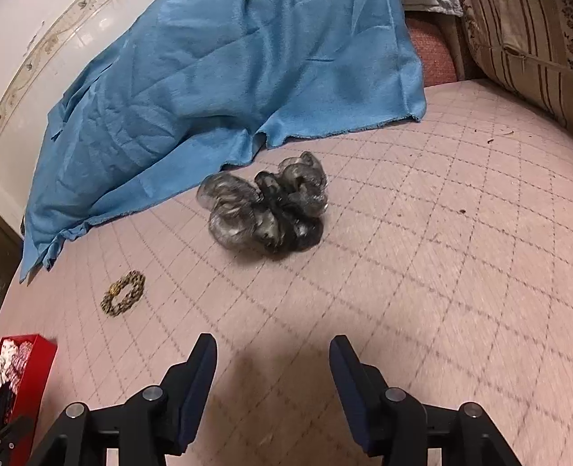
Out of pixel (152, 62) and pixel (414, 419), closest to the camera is pixel (414, 419).
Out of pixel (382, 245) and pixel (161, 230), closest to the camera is pixel (382, 245).
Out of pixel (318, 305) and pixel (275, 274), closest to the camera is pixel (318, 305).
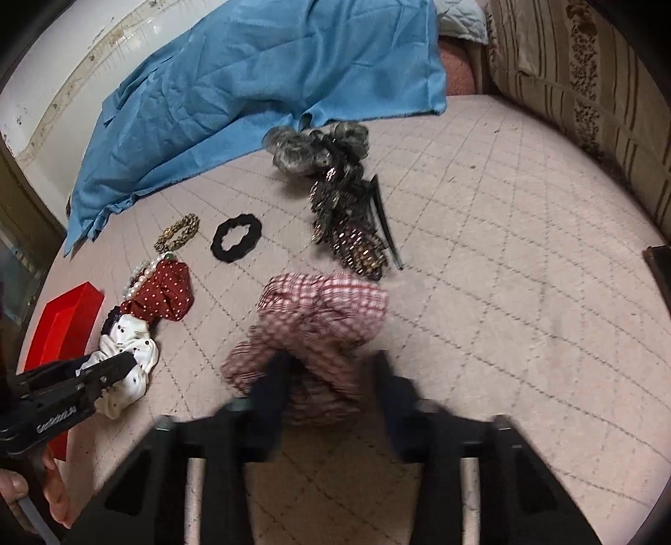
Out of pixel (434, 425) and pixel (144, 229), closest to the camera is pixel (434, 425).
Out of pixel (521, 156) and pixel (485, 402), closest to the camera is pixel (485, 402).
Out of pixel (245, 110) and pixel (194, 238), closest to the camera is pixel (194, 238).
